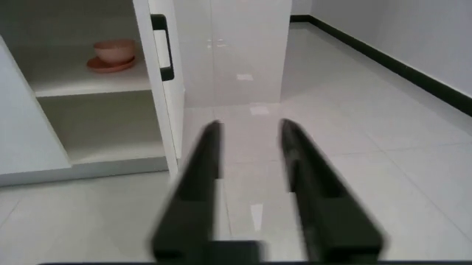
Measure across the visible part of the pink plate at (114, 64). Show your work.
Actual span: about 16.8 cm
Endpoints: (87, 64), (133, 64)
Span in pixels = 133 - 87 = 46 px
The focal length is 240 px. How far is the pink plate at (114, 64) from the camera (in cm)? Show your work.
Depth = focal length * actual span / span in pixels = 240 * 16.8 / 46 = 87.7 cm
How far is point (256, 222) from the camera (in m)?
0.83
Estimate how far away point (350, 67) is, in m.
1.84
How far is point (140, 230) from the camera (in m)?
0.81
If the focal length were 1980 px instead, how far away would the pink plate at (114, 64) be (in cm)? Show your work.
Depth = focal length * actual span / span in pixels = 1980 * 16.8 / 46 = 723.1 cm
